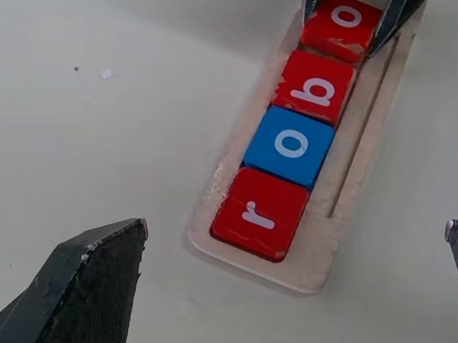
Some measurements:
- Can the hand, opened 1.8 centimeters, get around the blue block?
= no
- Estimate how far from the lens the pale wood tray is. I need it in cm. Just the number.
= 17.3
